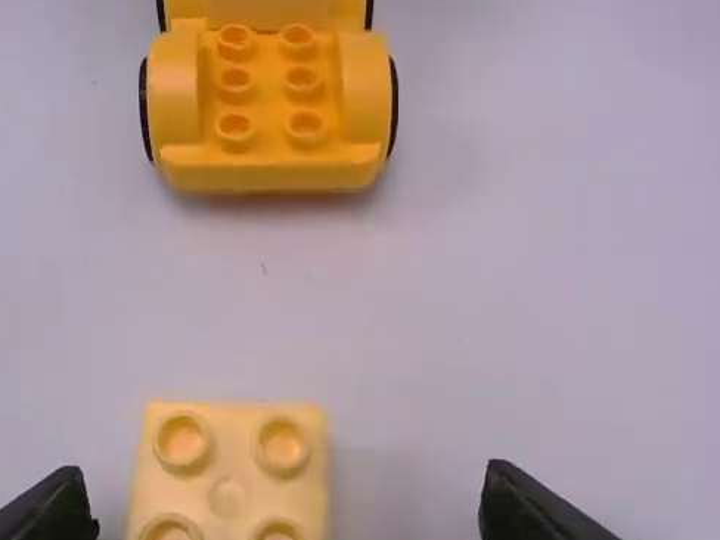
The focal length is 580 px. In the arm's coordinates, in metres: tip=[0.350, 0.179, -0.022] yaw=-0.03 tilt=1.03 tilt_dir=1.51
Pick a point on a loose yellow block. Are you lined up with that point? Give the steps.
Loose yellow block: pixel (229, 497)
Spot straight below the gripper: (286, 497)
Gap right in the picture: about -0.009 m
Gap up in the picture: about -0.001 m
Picture right, in the arm's axes = (cos(yaw), sin(yaw)) = (cos(-0.03), sin(-0.03)) = (1.000, -0.030)
Picture up, in the arm's axes = (-sin(yaw), cos(yaw)) = (0.030, 1.000)
Move = gap right * picture right + gap up * picture up = -0.009 * (1.000, -0.030) + (-0.001) * (0.030, 1.000) = (-0.009, -0.001) m
Goal = tip + move = (0.350, 0.179) + (-0.009, -0.001) = (0.341, 0.178) m
Distance to move = sqrt((-0.009)^2 + (-0.001)^2) = 0.009 m
Lined up (within 0.02 m)? 0.009 < 0.02, so yes
